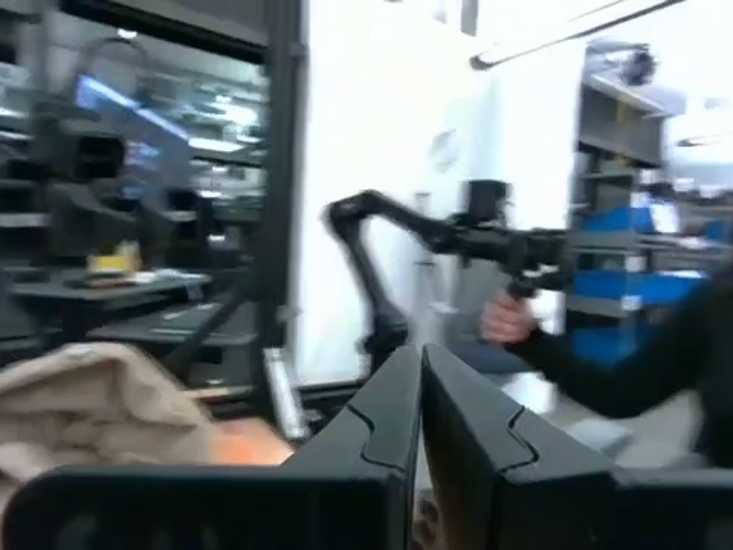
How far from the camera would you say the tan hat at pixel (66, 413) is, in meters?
About 0.344 m

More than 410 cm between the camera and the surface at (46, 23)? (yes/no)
No

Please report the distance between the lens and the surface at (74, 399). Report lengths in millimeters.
About 340 mm

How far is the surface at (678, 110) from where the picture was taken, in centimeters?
About 373.4 cm

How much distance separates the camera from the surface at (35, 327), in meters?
About 0.637 m

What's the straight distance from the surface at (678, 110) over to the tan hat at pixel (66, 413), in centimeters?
About 448.9 cm

